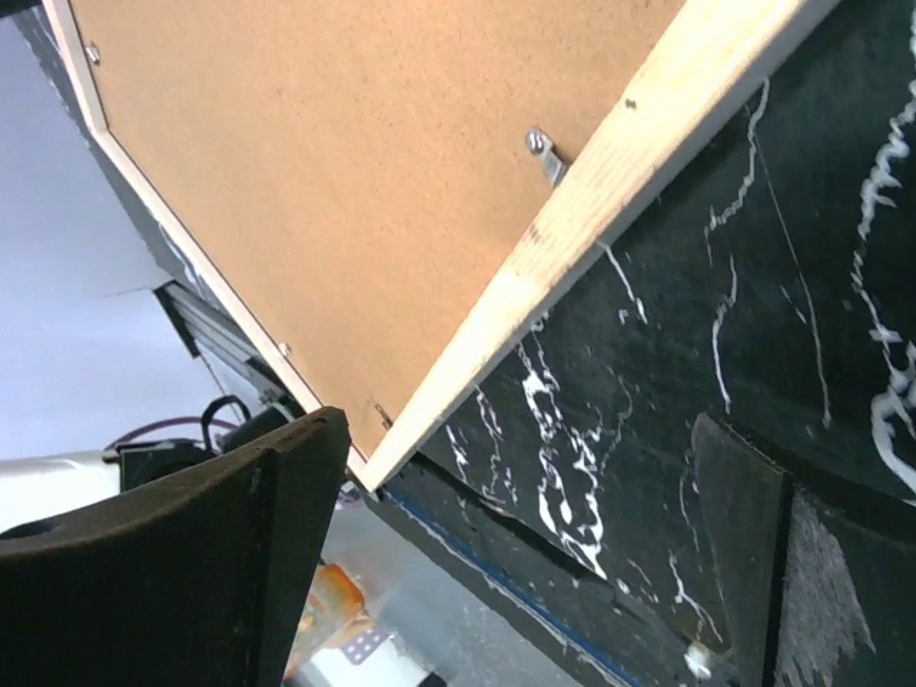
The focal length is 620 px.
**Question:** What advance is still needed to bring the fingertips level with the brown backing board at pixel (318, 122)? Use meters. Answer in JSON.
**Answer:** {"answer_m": 0.138}

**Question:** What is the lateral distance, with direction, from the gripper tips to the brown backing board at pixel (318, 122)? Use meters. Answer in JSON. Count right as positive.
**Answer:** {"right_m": -0.079}

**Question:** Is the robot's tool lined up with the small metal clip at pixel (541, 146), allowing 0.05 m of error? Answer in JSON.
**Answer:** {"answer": true}

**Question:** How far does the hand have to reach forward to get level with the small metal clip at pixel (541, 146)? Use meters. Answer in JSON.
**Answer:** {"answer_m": 0.064}

